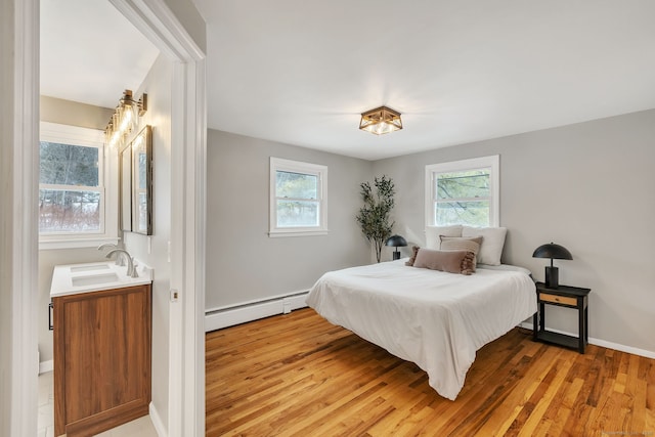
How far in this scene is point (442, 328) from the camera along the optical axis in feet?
6.79

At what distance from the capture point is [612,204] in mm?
2922

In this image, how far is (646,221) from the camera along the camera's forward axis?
9.03 feet

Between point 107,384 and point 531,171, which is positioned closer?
point 107,384

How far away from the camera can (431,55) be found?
1848mm

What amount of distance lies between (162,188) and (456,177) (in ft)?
12.0

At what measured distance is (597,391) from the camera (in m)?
2.21

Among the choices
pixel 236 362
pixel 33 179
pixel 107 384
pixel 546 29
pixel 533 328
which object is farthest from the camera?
pixel 533 328

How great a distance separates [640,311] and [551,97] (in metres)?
2.22

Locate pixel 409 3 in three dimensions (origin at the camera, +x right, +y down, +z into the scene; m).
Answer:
(0.40, -1.04, 1.41)

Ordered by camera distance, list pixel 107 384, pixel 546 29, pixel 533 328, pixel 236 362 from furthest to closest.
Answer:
1. pixel 533 328
2. pixel 236 362
3. pixel 107 384
4. pixel 546 29

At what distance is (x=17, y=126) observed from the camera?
2.25 feet

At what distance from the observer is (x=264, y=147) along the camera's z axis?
12.7 feet

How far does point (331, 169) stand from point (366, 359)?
2829 mm

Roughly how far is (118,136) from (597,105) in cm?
435

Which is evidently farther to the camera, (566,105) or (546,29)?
(566,105)

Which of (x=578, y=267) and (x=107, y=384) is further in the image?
(x=578, y=267)

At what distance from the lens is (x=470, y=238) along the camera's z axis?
3.51 meters

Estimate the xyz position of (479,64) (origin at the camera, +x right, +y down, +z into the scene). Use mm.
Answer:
(1017, -1027, 1956)

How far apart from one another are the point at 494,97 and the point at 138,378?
136 inches

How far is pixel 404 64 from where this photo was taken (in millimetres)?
1959

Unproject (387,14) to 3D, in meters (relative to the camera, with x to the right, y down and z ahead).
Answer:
(0.30, -1.04, 1.49)

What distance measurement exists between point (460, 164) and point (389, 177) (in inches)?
46.5
